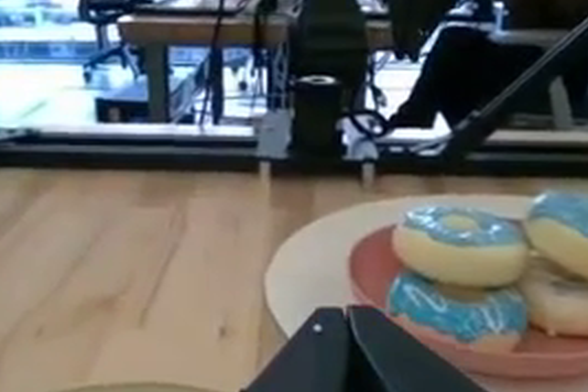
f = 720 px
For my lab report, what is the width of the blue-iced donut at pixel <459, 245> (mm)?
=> ~81 mm
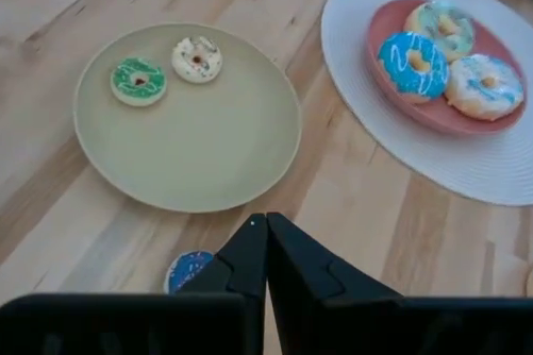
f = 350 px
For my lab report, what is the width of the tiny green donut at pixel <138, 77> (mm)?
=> ~48 mm
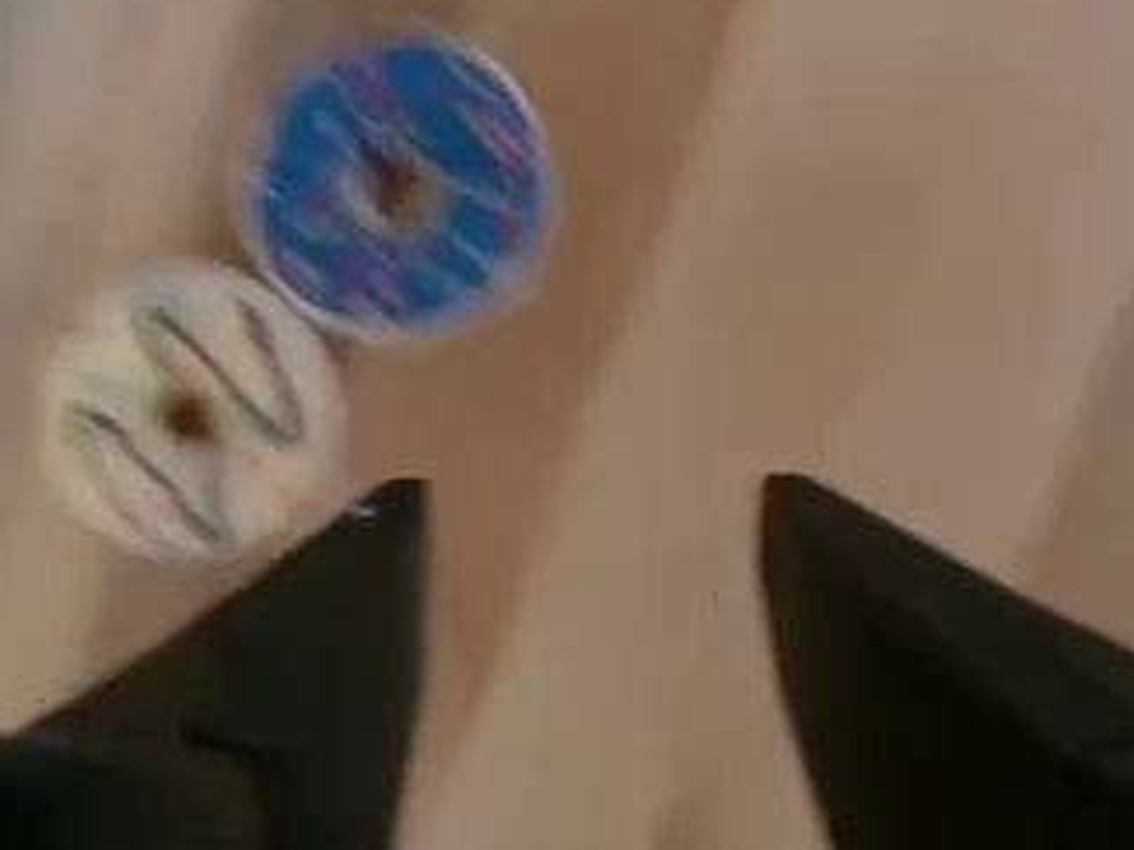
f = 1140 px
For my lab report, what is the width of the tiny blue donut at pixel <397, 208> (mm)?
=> ~51 mm
